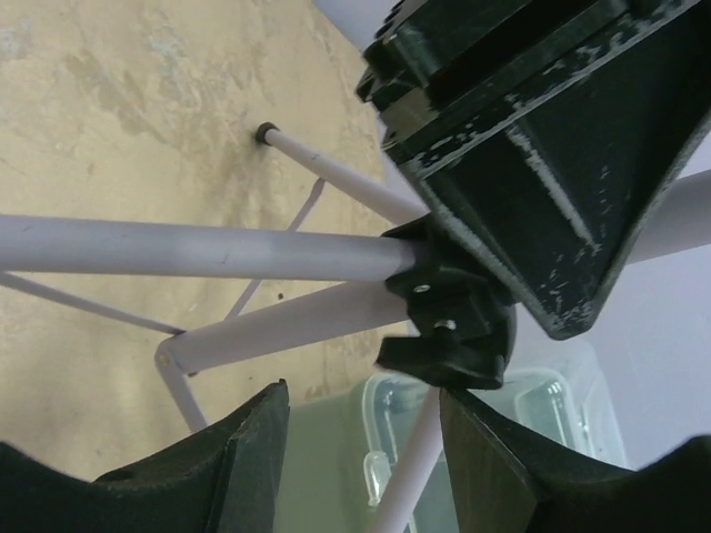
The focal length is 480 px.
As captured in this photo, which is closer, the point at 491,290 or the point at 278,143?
the point at 491,290

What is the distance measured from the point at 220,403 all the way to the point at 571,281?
261 mm

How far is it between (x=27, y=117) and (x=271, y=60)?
0.903ft

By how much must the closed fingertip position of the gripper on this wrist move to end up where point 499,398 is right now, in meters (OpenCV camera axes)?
(0.073, 0.031, 0.104)

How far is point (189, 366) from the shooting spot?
0.704 ft

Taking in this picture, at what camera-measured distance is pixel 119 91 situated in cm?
32.2

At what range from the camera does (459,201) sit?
107 millimetres

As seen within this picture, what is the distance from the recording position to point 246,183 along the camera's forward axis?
406 mm

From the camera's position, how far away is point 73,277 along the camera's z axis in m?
0.263

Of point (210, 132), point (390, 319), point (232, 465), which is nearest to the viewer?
point (232, 465)

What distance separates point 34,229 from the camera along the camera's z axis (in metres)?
0.109

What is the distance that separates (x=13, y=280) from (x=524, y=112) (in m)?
0.251

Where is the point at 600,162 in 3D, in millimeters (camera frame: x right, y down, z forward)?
(54, -23, 105)

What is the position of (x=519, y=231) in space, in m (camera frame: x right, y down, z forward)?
(0.040, -0.008, 0.116)

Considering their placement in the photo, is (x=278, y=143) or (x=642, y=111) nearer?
(x=642, y=111)

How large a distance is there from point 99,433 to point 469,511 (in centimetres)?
22.4

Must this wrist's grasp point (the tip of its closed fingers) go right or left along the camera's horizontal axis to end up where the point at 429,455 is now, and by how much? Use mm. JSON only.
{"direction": "right", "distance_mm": 24}

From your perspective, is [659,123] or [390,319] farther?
[390,319]

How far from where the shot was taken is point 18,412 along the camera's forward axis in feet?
0.738

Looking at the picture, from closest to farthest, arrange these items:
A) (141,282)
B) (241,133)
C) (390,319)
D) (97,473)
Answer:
1. (390,319)
2. (97,473)
3. (141,282)
4. (241,133)

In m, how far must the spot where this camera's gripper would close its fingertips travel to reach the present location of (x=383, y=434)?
0.135

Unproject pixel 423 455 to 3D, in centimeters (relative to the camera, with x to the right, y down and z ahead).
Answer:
(2.5, 6.8, 17.1)

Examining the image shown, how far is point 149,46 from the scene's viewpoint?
1.164 feet

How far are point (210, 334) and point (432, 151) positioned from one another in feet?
0.477

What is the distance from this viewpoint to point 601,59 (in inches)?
3.20

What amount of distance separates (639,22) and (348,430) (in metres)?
0.243

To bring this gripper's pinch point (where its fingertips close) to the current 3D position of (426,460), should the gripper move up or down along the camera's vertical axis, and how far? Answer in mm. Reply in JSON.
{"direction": "down", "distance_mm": 32}
